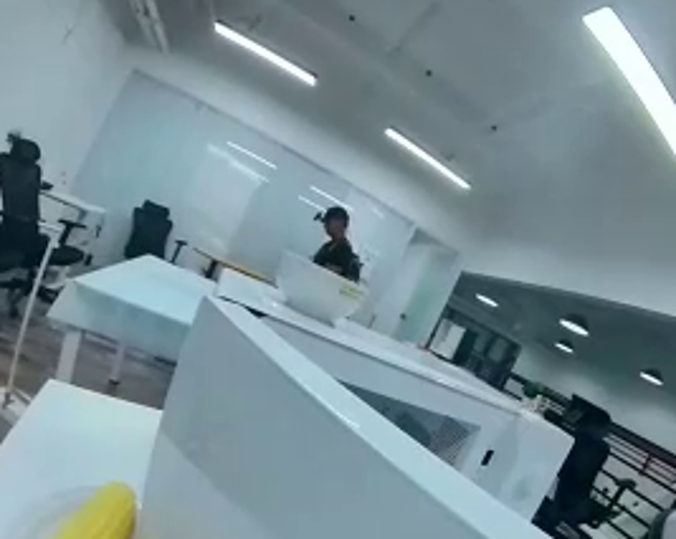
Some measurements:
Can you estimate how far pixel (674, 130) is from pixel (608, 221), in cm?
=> 214.2 centimeters.
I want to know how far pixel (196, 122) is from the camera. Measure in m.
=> 5.213 meters.
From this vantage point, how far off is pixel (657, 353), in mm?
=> 4243 millimeters.
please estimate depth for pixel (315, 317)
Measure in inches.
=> 16.0 inches.
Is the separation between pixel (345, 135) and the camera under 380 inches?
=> Yes.
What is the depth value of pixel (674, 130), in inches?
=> 69.1 inches.
